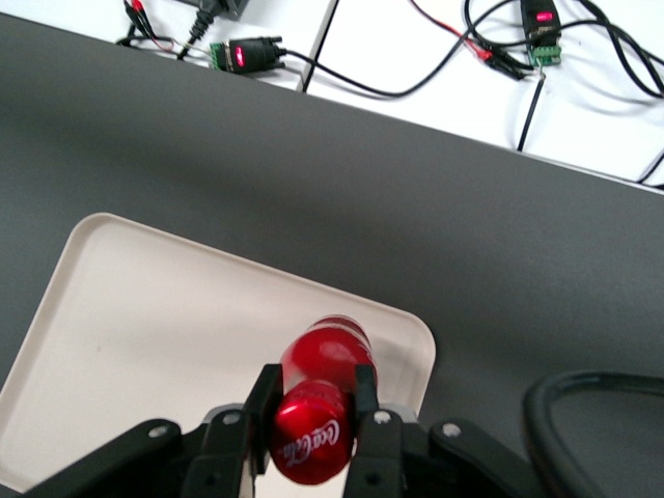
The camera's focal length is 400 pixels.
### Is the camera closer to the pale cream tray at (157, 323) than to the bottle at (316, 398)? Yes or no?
no

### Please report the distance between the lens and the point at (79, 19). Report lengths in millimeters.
470mm

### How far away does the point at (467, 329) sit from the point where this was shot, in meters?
0.366m

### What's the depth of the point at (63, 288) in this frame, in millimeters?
406mm

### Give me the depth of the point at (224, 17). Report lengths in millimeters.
458mm

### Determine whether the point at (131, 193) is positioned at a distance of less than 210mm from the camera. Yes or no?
no

